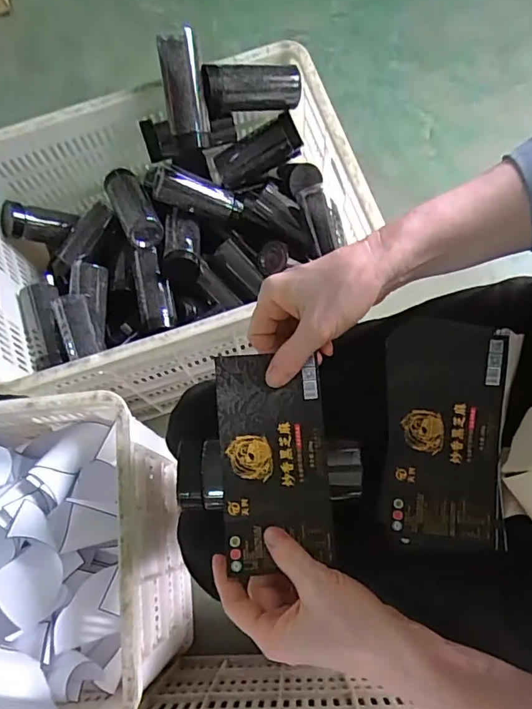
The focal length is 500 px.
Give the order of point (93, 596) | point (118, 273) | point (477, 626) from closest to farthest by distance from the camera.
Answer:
1. point (477, 626)
2. point (93, 596)
3. point (118, 273)

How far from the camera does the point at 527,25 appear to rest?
4.224ft

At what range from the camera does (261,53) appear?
837 millimetres

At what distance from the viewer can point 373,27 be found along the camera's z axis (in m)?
1.35

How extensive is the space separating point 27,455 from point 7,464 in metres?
0.07

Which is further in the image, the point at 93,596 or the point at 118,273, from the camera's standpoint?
the point at 118,273

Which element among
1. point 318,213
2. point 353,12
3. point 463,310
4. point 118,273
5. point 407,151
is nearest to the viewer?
point 463,310

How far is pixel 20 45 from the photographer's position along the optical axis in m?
1.34

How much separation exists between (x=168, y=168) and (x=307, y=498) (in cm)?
68.2

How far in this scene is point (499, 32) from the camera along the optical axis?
4.218ft

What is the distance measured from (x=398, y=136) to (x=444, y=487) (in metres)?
1.01

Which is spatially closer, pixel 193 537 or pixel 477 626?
pixel 477 626

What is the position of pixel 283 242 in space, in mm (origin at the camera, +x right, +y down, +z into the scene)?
(32, -197, 935)

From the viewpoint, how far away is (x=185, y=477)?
16.58 inches

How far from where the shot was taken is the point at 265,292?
0.40 metres

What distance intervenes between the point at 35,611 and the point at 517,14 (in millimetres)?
1607

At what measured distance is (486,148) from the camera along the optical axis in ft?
3.81

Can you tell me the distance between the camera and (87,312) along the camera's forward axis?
2.790ft

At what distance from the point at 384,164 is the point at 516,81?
39.5 cm

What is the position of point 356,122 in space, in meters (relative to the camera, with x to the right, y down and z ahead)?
(0.205, -0.513, 1.186)

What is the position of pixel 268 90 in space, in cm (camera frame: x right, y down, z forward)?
(0.6, -41.1, 84.6)

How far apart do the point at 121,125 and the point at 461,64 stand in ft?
2.86

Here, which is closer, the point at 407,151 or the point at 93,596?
the point at 93,596
